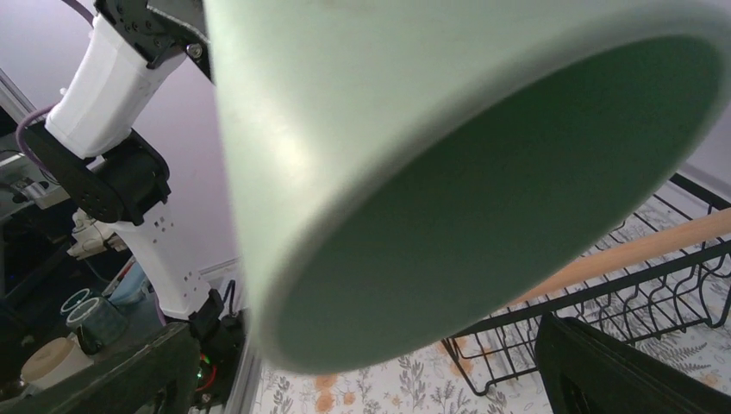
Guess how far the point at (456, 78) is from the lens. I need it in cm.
4.0 cm

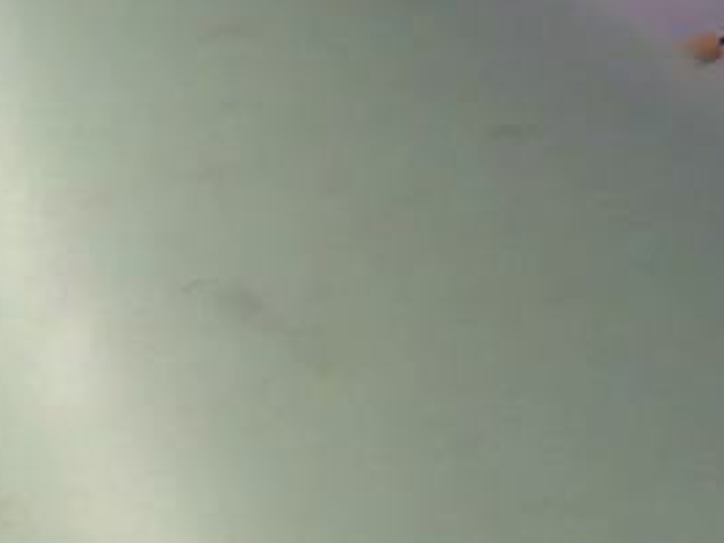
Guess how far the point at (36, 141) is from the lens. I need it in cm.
10.2 cm

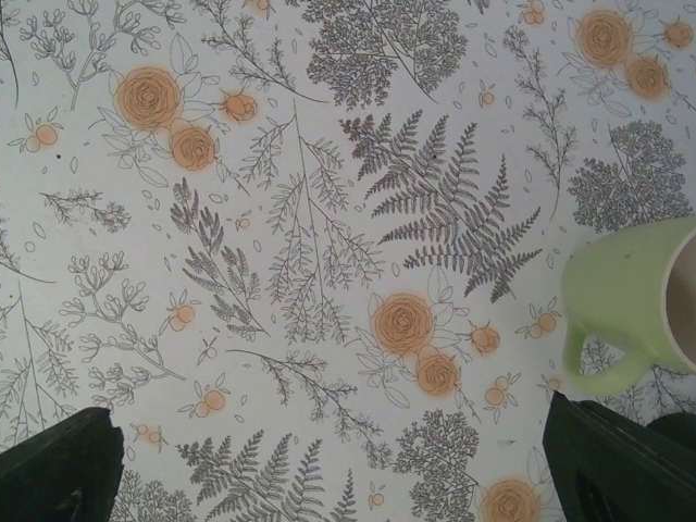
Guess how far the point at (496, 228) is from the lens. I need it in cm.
31.4 cm

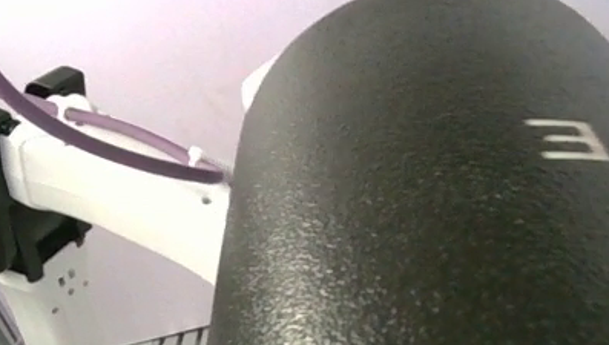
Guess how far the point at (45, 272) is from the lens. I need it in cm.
44.4 cm

